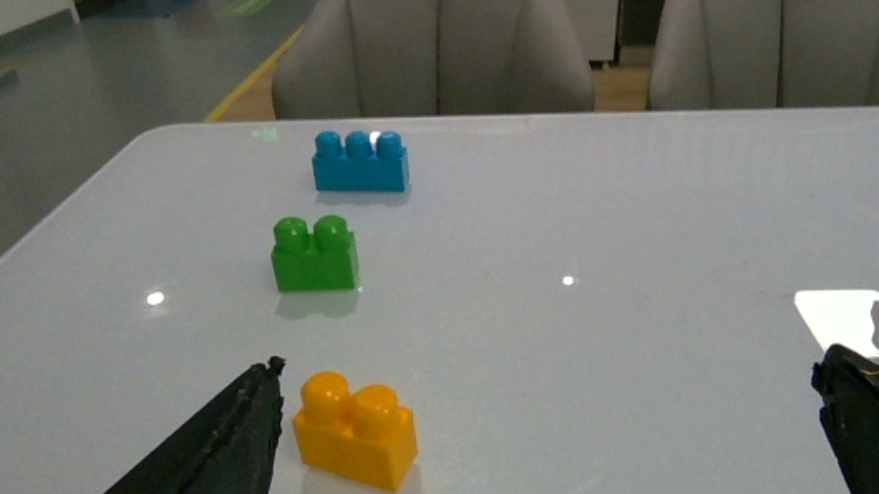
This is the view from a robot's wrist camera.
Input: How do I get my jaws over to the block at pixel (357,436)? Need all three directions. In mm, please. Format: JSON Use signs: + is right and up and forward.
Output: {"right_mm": -73, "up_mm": -222, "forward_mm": 179}
